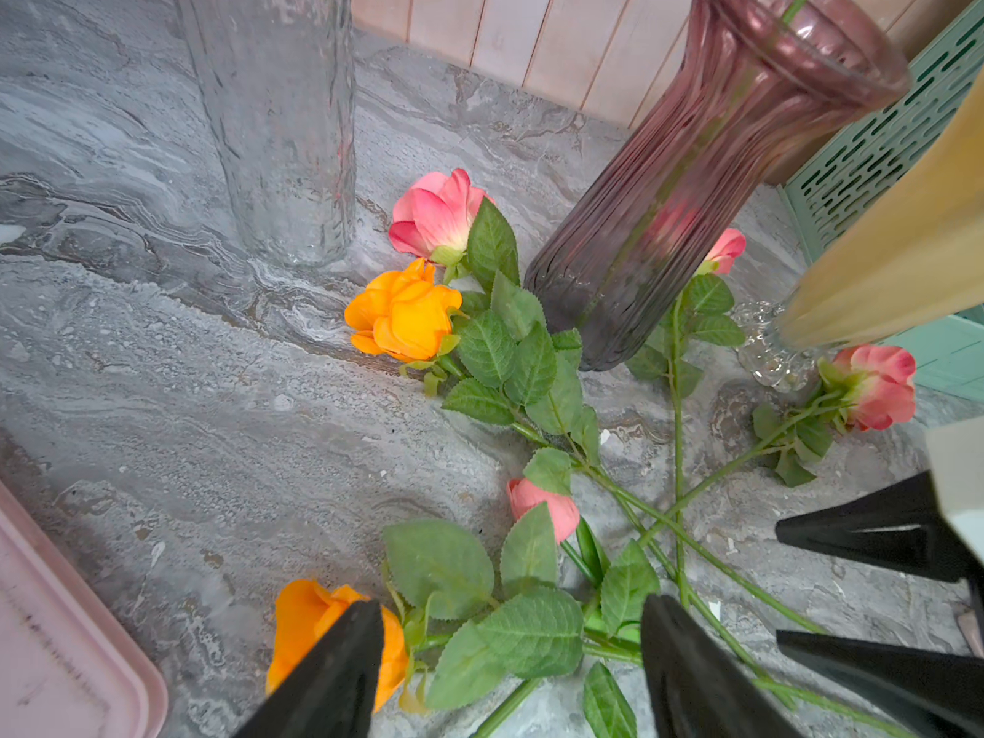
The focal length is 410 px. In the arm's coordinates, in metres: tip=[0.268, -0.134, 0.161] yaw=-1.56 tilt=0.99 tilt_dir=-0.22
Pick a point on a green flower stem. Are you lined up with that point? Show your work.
Green flower stem: at (511, 703)
Spot straight below the gripper: (432, 612)
Error right in the picture ~ 0.045 m
Error up in the picture ~ -0.037 m
Picture right, in the arm's axes = (cos(yaw), sin(yaw)) = (cos(-1.56), sin(-1.56)) = (0.011, -1.000)
Picture up, in the arm's axes = (-sin(yaw), cos(yaw)) = (1.000, 0.011)
Move = error right * picture right + error up * picture up = 0.045 * (0.011, -1.000) + (-0.037) * (1.000, 0.011) = (-0.037, -0.045) m
Goal = tip + move = (0.268, -0.134) + (-0.037, -0.045) = (0.231, -0.179) m
Length of the move = sqrt((-0.037)**2 + (-0.045)**2) = 0.058 m
Lined up (within 0.02 m)? 0.058 >= 0.02, so no
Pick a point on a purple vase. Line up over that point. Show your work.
Purple vase: at (774, 83)
Spot straight below the gripper: (432, 612)
Error right in the picture ~ 0.085 m
Error up in the picture ~ 0.158 m
Picture right, in the arm's axes = (cos(yaw), sin(yaw)) = (cos(-1.56), sin(-1.56)) = (0.011, -1.000)
Picture up, in the arm's axes = (-sin(yaw), cos(yaw)) = (1.000, 0.011)
Move = error right * picture right + error up * picture up = 0.085 * (0.011, -1.000) + 0.158 * (1.000, 0.011) = (0.159, -0.083) m
Goal = tip + move = (0.268, -0.134) + (0.159, -0.083) = (0.427, -0.217) m
Length of the move = sqrt(0.159**2 + (-0.083)**2) = 0.179 m
Lined up before the move (within 0.02 m)? 0.179 >= 0.02, so no
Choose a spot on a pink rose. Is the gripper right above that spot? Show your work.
Pink rose: at (433, 213)
Spot straight below the gripper: (432, 612)
Error right in the picture ~ -0.019 m
Error up in the picture ~ 0.225 m
Picture right, in the arm's axes = (cos(yaw), sin(yaw)) = (cos(-1.56), sin(-1.56)) = (0.011, -1.000)
Picture up, in the arm's axes = (-sin(yaw), cos(yaw)) = (1.000, 0.011)
Move = error right * picture right + error up * picture up = -0.019 * (0.011, -1.000) + 0.225 * (1.000, 0.011) = (0.225, 0.021) m
Goal = tip + move = (0.268, -0.134) + (0.225, 0.021) = (0.493, -0.113) m
Length of the move = sqrt(0.225**2 + 0.021**2) = 0.226 m
Lined up (within 0.02 m)? 0.226 >= 0.02, so no
